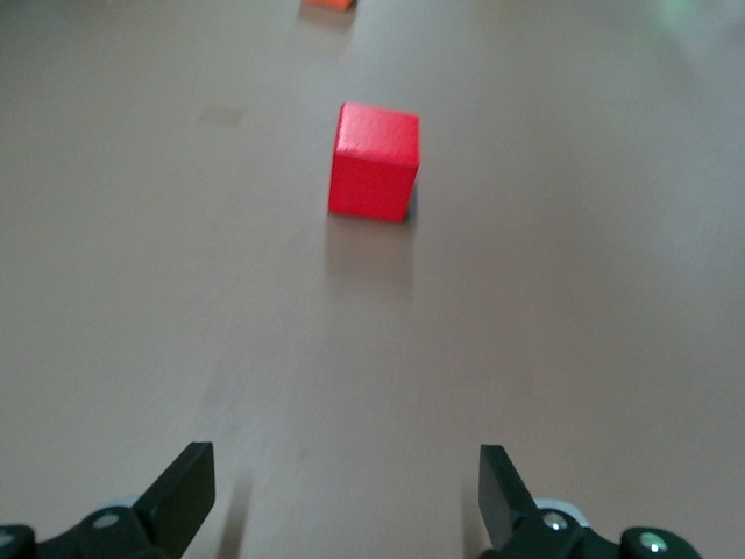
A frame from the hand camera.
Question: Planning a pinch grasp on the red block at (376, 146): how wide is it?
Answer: 4.7 centimetres.

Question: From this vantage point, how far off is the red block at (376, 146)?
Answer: 25.2 centimetres.

